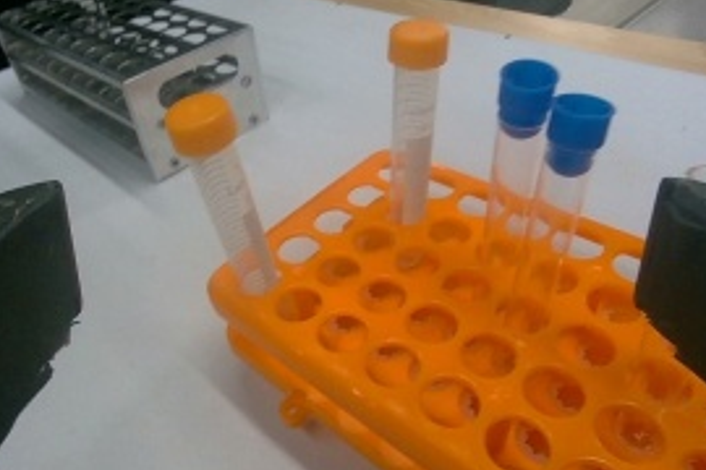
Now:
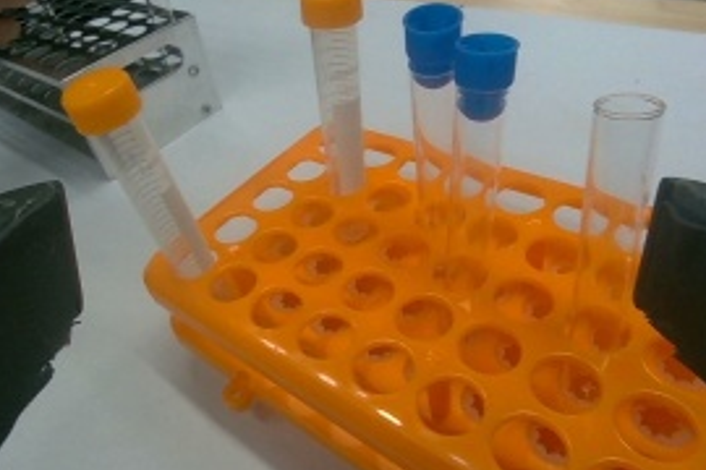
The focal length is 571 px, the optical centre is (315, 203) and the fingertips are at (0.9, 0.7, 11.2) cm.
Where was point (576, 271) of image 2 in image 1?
[638, 322]
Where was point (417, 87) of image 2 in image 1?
[502, 136]
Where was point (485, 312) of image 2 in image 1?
[547, 354]
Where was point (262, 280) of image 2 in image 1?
[327, 303]
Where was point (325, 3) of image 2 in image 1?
[413, 44]
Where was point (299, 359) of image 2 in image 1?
[363, 383]
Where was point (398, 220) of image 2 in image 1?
[459, 254]
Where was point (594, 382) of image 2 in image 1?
[648, 431]
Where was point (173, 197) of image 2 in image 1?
[252, 219]
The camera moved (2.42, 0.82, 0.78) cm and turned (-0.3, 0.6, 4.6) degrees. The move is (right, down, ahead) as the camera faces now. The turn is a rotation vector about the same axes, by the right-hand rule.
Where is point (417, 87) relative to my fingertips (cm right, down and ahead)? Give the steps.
In image 1: (502, 136)
Lens distortion: small
Without the rotation = (502, 136) rotated by (0.3, -0.6, -4.6) degrees = (489, 119)
Parallax in x = 489 - 417 = 72 px
Pixels from centre = 489 - 315 = 174 px
Depth = (focal length * move right - pixels from centre * move ahead) / parallax = (571 * 2.42 - 174 * 0.78) / 72 = (1381.82 - 135.72) / 72 = 1246.1 / 72 = 17.3 cm
Right of the camera = (x - centre x) * depth / focal length = (417 - 315) * 17.3 / 571 = 3.1 cm
Down from the camera = (y - centre y) * depth / focal length = (87 - 203) * 17.3 / 571 = -3.5 cm
From the fingertips = (right, down, depth) - fingertips = (3.1, -3.5, 17.3) - (0.9, 0.7, 11.2) = (2.2, -4.2, 6.1) cm
Would the fingertips close on that exact spot? no
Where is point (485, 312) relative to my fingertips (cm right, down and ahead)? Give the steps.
In image 1: (547, 354)
Lens distortion: small
Without the rotation = (547, 354) rotated by (0.3, -0.6, -4.6) degrees = (551, 331)
Parallax in x = 551 - 485 = 66 px
Pixels from centre = 551 - 315 = 236 px
Depth = (focal length * move right - pixels from centre * move ahead) / parallax = (571 * 2.42 - 236 * 0.78) / 66 = (1381.82 - 184.08) / 66 = 1197.74 / 66 = 18.1 cm
Right of the camera = (x - centre x) * depth / focal length = (485 - 315) * 18.1 / 571 = 5.4 cm
Down from the camera = (y - centre y) * depth / focal length = (312 - 203) * 18.1 / 571 = 3.5 cm
From the fingertips = (right, down, depth) - fingertips = (5.4, 3.5, 18.1) - (0.9, 0.7, 11.2) = (4.5, 2.8, 6.9) cm
Would the fingertips close on that exact spot? no
